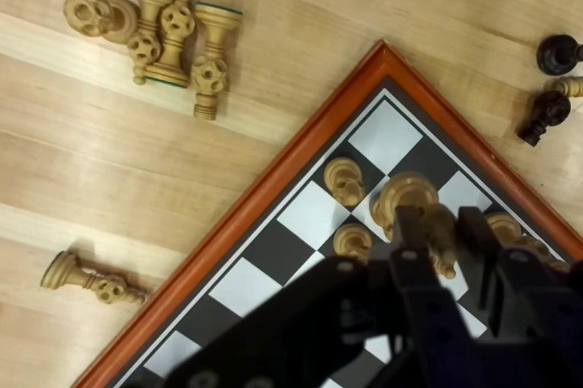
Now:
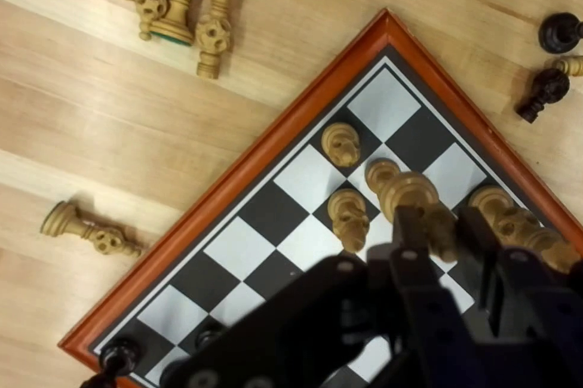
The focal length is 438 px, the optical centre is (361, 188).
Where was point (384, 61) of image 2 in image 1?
[384, 92]
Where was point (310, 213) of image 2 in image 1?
[316, 250]
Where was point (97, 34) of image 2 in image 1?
[89, 80]
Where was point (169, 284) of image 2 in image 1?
[176, 329]
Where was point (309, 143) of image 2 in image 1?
[312, 179]
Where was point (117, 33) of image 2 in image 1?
[110, 78]
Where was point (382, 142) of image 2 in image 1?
[385, 174]
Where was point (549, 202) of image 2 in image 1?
[556, 223]
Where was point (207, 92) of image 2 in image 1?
[205, 133]
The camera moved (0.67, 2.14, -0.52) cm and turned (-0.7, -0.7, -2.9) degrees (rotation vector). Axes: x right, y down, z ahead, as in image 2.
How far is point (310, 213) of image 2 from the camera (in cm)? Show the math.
Same point in image 1: (316, 250)
Lens distortion: small
Without the rotation = (316, 250) rotated by (0.7, 0.7, 2.9) degrees = (319, 242)
Parallax in y = 242 − 213 = 29 px
Pixels from centre = 242 − 188 = 54 px
Depth = (focal length × move down − pixels from centre × move ahead) / parallax = (438 × 2.14 − 54 × (-0.52)) / 29 = (937.32 − (-28.08)) / 29 = 965.4 / 29 = 33.3 cm
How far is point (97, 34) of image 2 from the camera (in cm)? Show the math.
Same point in image 1: (89, 80)
Lens distortion: small
Without the rotation = (89, 80) rotated by (0.7, 0.7, 2.9) degrees = (101, 62)
Parallax in y = 62 − 34 = 28 px
Pixels from centre = 62 − 188 = -126 px
Depth = (focal length × move down − pixels from centre × move ahead) / parallax = (438 × 2.14 − (-126) × (-0.52)) / 28 = (937.32 − 65.52) / 28 = 871.8 / 28 = 31.1 cm
